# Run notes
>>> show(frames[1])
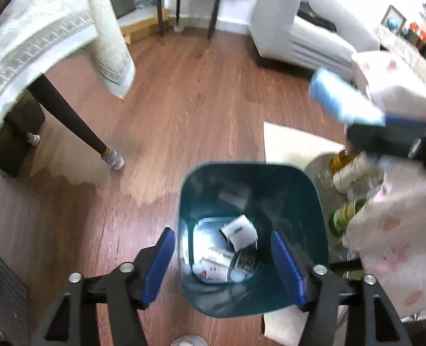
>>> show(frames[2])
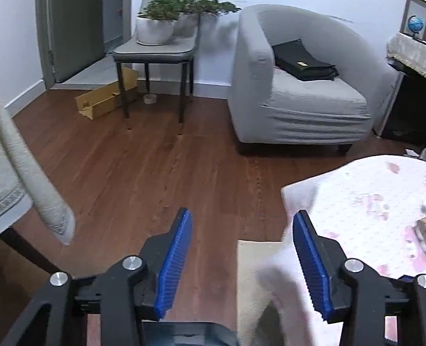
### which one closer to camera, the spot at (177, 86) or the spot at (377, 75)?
spot at (377, 75)

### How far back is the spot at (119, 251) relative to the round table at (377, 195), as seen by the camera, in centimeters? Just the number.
49

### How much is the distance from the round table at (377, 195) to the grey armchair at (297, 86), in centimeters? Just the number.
81

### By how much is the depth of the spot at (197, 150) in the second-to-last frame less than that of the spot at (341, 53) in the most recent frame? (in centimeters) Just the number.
50

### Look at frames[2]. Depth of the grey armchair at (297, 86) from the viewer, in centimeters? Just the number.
100

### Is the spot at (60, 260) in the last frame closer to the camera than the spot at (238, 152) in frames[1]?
No.

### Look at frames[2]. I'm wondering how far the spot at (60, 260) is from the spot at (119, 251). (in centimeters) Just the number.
23

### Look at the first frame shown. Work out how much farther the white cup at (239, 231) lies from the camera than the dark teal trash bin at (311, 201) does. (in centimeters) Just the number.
18

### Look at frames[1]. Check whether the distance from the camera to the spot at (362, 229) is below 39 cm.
Yes.

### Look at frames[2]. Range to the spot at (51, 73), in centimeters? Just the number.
177

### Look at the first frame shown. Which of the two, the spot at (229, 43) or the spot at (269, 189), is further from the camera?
spot at (229, 43)

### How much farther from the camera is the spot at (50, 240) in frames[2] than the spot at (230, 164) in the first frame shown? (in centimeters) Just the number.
51

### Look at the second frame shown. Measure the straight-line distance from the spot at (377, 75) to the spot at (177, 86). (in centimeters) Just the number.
124

